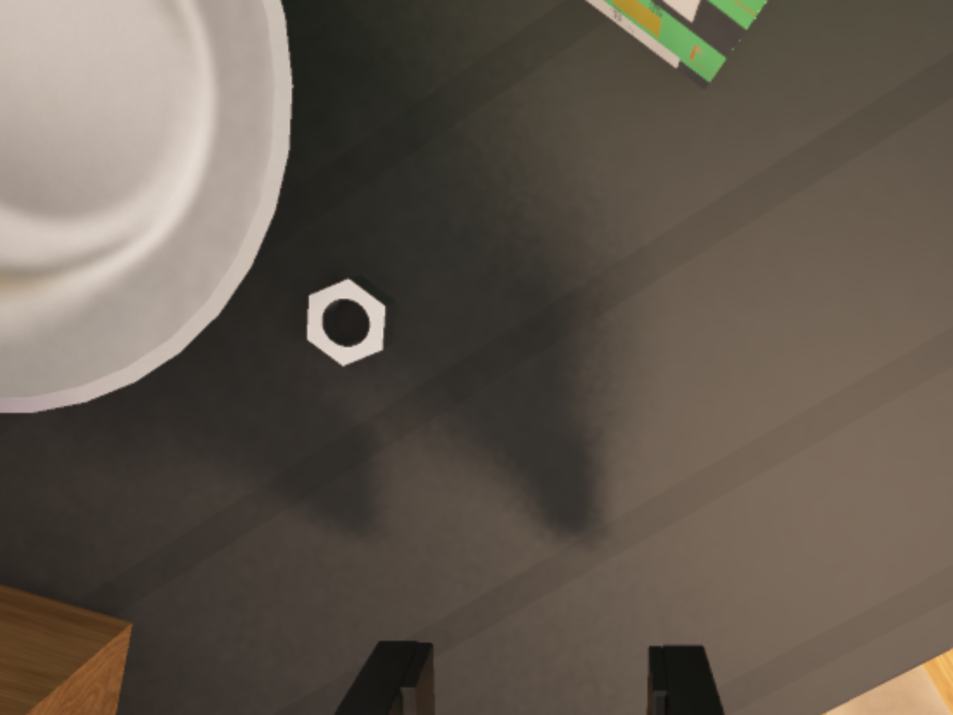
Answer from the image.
pre-approach fingertip alignment for the nut: Left by 0.048 m / up by 0.058 m
TCP vertical move in camera frame for the bowl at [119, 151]: Up
fingers to the nut forward along the gripper's axis: 0.050 m
the bowl along-axis offset from fingertips: 0.051 m
hand move to pixel [382, 284]: Left by 0.037 m / up by 0.066 m / forward by 0.054 m
distance from fingertips to pixel [106, 25]: 0.156 m
